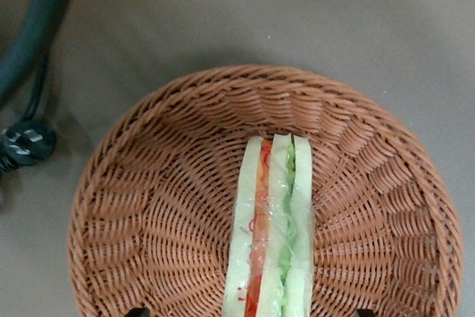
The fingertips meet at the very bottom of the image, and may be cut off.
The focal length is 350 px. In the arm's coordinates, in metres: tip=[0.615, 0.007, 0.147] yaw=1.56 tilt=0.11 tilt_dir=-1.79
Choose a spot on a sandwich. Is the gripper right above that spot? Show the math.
Sandwich: pixel (271, 243)
Spot straight below the gripper: (263, 293)
Offset right in the image ≈ 0.002 m
Offset up in the image ≈ 0.022 m
Image right, in the arm's axes = (cos(yaw), sin(yaw)) = (cos(1.56), sin(1.56)) = (0.011, 1.000)
Image up, in the arm's axes = (-sin(yaw), cos(yaw)) = (-1.000, 0.011)
Move = offset right × image right + offset up × image up = 0.002 × (0.011, 1.000) + 0.022 × (-1.000, 0.011) = (-0.022, 0.002) m
Goal = tip + move = (0.615, 0.007) + (-0.022, 0.002) = (0.593, 0.009) m
Length of the move = √((-0.022)² + 0.002²) = 0.022 m
Lined up (within 0.02 m)? 0.022 ≥ 0.02, so no
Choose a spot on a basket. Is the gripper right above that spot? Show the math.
Basket: pixel (395, 243)
Spot straight below the gripper: (263, 293)
Offset right in the image ≈ 0.091 m
Offset up in the image ≈ 0.001 m
Image right, in the arm's axes = (cos(yaw), sin(yaw)) = (cos(1.56), sin(1.56)) = (0.011, 1.000)
Image up, in the arm's axes = (-sin(yaw), cos(yaw)) = (-1.000, 0.011)
Move = offset right × image right + offset up × image up = 0.091 × (0.011, 1.000) + 0.001 × (-1.000, 0.011) = (0.000, 0.091) m
Goal = tip + move = (0.615, 0.007) + (0.000, 0.091) = (0.615, 0.098) m
Length of the move = √(0.000² + 0.091²) = 0.091 m
Lined up (within 0.02 m)? 0.091 ≥ 0.02, so no
